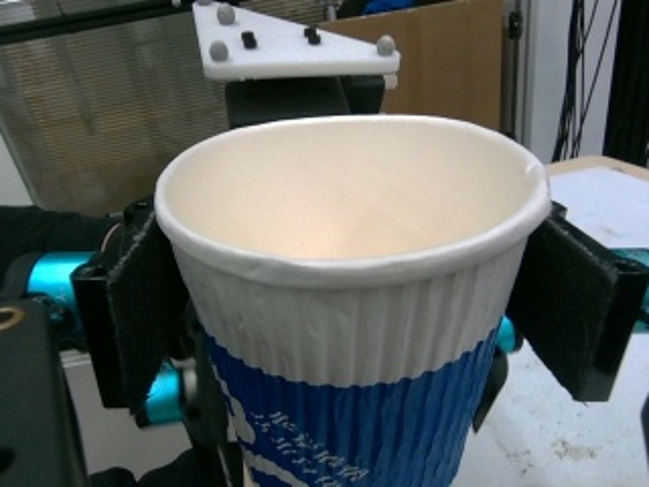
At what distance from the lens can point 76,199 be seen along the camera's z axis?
220.9 centimetres

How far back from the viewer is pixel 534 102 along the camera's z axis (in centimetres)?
193.2

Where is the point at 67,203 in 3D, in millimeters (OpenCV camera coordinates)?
(-1323, -203, 2195)

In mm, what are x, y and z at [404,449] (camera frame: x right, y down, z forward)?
(15, 40, 86)

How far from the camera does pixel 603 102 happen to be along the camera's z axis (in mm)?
1466

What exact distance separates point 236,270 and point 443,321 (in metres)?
0.033

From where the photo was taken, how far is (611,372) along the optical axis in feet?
0.268

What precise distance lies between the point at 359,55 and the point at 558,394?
26.7 centimetres

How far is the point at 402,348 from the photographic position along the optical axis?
0.227 ft

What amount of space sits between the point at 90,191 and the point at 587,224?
231.3 cm

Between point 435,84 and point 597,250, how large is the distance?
1933 mm

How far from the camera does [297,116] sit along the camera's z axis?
138 mm

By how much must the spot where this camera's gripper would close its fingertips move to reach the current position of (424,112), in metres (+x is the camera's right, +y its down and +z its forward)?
(0.419, -0.563, 1.776)

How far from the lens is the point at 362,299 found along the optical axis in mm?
63

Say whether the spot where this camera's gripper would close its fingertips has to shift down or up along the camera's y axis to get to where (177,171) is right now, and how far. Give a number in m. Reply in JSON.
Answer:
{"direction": "up", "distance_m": 0.023}

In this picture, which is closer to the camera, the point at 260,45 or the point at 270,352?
the point at 270,352

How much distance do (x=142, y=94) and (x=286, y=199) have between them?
2.396 m

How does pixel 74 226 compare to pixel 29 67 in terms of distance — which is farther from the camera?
pixel 29 67

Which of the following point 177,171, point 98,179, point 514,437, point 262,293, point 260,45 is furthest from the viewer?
point 98,179

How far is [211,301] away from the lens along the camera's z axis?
7.3 centimetres

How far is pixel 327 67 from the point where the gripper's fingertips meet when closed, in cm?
6.4

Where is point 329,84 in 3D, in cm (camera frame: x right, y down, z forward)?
(0.1, -5.2, 14.4)

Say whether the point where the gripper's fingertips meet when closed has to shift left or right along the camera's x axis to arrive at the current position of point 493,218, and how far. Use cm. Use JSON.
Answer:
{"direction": "right", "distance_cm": 3.3}

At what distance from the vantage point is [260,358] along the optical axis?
74mm

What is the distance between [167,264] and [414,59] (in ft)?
6.213

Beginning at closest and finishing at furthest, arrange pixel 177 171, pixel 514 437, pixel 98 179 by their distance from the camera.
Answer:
pixel 177 171 → pixel 514 437 → pixel 98 179
